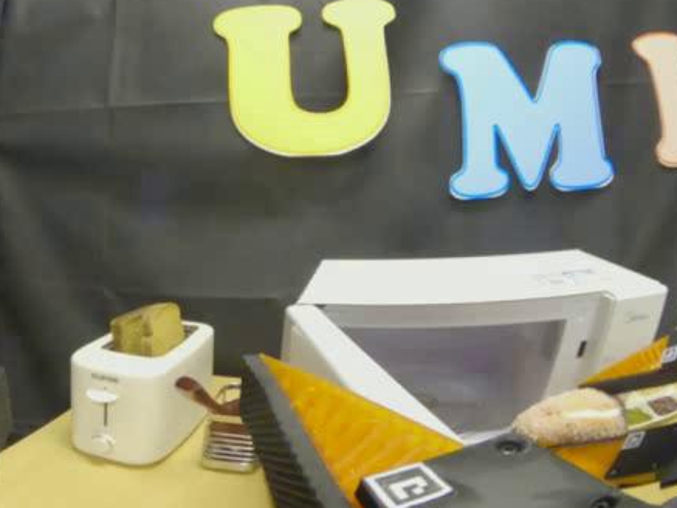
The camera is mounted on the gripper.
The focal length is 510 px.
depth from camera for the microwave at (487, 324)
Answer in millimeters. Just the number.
512

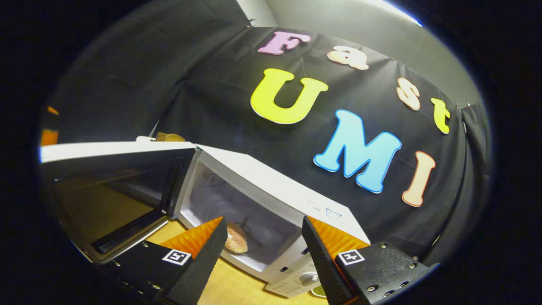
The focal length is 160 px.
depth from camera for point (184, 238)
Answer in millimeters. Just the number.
87

